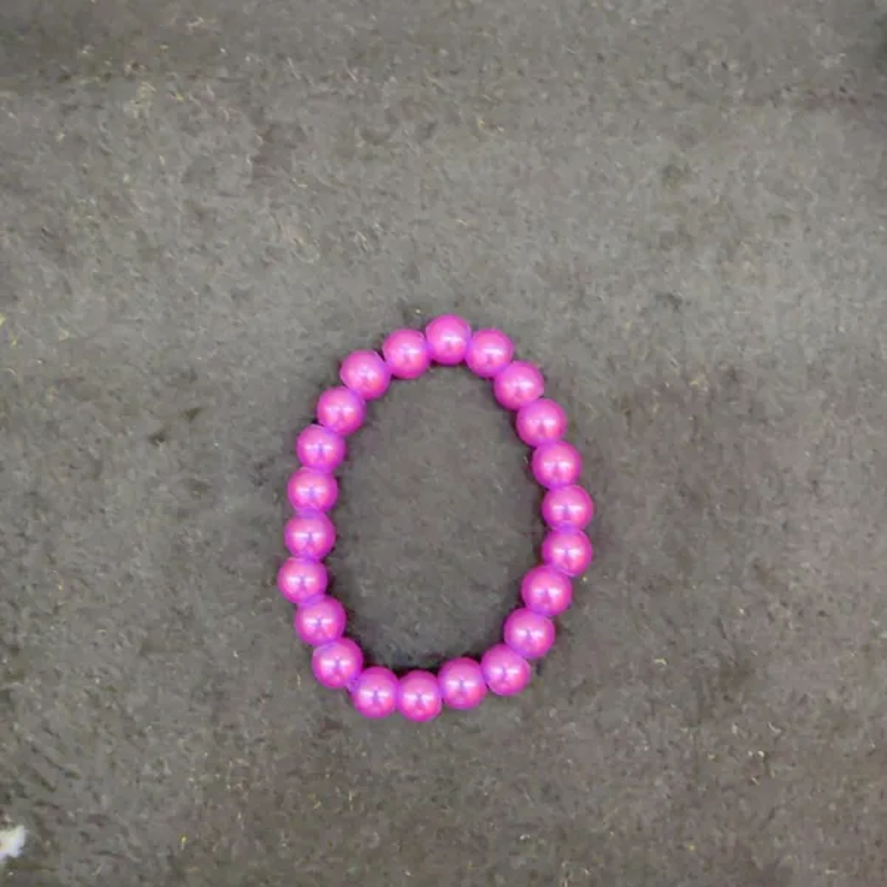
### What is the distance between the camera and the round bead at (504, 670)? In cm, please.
24.9

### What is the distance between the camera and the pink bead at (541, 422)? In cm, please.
25.1

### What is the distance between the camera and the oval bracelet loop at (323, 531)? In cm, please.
25.0

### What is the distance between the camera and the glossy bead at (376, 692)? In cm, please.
24.8

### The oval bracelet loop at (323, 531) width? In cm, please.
5.1

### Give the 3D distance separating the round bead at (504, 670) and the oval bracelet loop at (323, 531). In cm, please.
3.8

